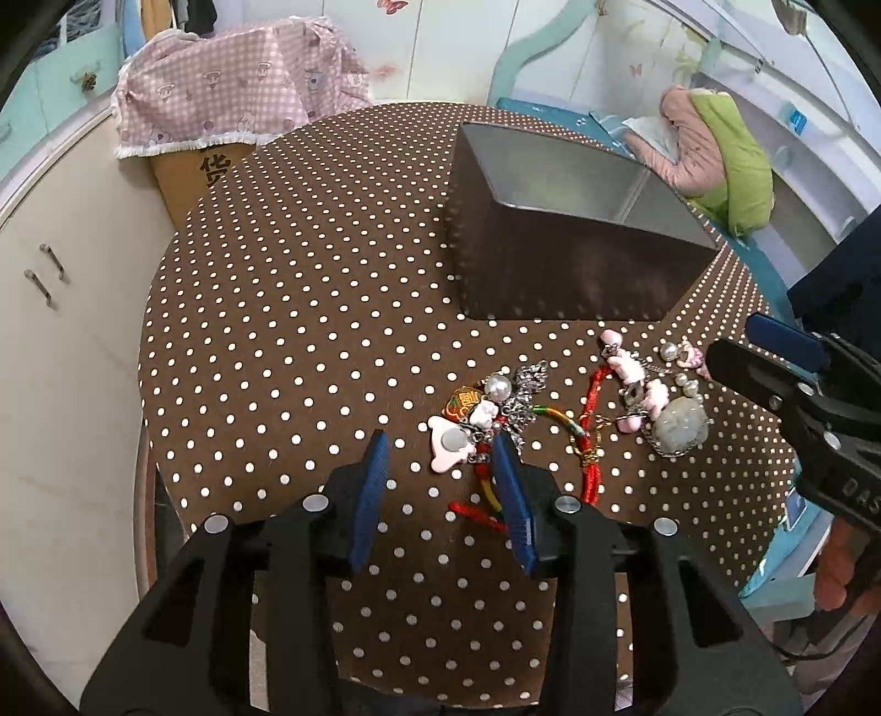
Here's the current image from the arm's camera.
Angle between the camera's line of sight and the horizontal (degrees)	58
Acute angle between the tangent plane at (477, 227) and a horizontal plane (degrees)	87
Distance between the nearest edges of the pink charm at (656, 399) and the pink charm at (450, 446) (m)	0.091
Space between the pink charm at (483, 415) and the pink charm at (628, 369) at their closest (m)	0.069
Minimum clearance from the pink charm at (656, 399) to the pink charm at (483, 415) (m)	0.081
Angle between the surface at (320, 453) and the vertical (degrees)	90
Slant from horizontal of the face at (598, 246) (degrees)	90
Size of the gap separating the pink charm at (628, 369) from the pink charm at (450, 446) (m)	0.084
